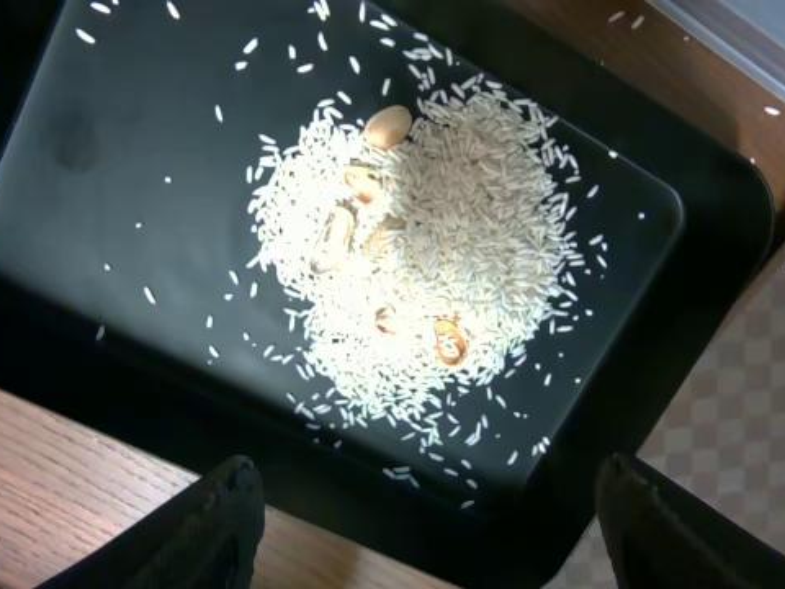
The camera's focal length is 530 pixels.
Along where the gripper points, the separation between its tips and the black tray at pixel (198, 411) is 10.0 cm.
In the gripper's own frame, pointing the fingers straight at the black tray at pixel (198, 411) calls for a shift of 9.1 cm to the left and 6.4 cm down.
